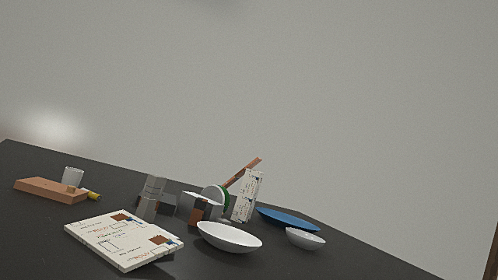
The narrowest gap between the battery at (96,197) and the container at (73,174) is 43 mm.
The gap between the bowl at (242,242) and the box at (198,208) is 35 mm.
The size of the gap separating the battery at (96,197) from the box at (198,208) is 188 mm.
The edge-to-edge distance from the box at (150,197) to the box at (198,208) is 122 mm.
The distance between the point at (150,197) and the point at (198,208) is 159 mm.
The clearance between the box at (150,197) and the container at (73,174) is 222 mm.
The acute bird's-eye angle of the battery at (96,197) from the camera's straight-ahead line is 69°.
